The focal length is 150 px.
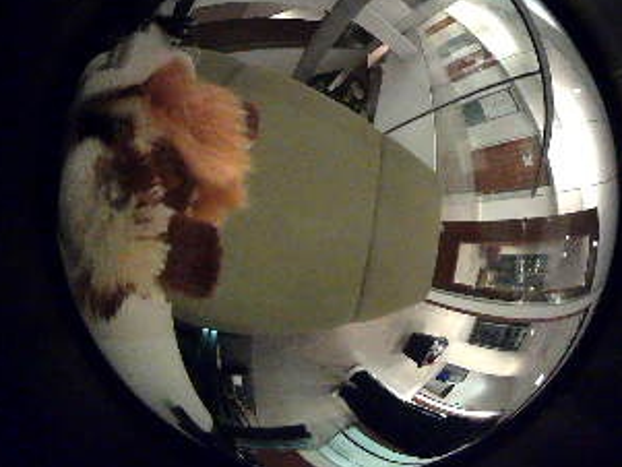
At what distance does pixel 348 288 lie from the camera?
477mm

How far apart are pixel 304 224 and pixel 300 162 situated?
0.16 metres

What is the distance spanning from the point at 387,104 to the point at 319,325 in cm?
430.4

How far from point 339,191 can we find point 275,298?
339mm

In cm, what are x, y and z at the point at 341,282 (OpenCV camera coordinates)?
(8.9, 14.9, 46.4)

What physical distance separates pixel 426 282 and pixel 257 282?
803mm

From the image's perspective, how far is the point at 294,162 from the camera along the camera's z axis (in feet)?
1.22

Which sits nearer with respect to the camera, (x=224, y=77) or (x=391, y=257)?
(x=224, y=77)

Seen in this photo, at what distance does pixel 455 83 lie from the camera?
146.7cm

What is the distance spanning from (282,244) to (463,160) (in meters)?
3.15

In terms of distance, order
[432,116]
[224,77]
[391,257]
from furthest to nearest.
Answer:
[432,116] → [391,257] → [224,77]

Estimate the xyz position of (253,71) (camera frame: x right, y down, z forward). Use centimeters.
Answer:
(-20.1, -45.4, 28.3)

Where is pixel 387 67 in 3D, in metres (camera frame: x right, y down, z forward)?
(2.296, -5.186, 2.625)

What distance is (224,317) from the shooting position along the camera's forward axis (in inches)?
13.86

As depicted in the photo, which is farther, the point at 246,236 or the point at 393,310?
the point at 393,310

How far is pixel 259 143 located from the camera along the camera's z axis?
1.087ft

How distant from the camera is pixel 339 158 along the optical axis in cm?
42.1

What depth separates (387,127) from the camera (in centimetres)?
249.9

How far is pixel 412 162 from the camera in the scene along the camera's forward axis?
563 millimetres

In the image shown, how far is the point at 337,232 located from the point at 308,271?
13.4 cm

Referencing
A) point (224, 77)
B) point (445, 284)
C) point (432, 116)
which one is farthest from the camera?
point (432, 116)

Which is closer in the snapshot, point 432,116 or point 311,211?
point 311,211

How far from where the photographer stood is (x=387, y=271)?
21.30 inches
